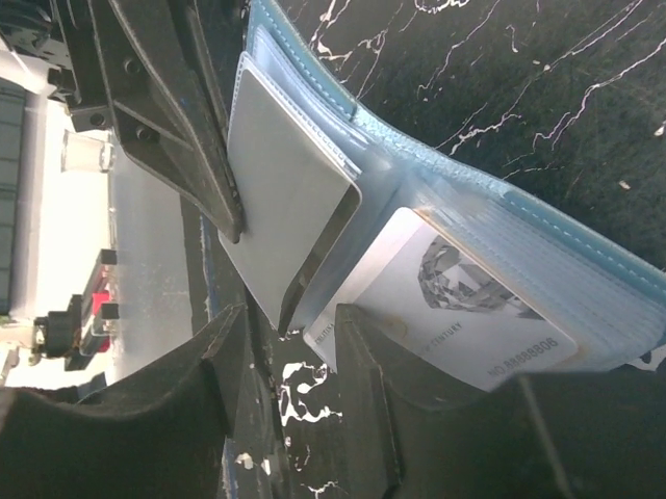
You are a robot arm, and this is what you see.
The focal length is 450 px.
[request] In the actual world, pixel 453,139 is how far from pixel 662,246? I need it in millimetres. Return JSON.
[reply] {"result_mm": 93}
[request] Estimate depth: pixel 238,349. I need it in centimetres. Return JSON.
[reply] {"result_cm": 13.2}
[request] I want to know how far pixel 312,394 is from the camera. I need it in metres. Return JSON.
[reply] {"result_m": 0.283}
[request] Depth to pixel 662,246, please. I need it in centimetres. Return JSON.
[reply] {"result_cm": 14.3}
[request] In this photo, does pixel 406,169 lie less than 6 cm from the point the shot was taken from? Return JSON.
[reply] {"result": false}
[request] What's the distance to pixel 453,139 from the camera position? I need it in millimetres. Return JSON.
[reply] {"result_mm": 208}
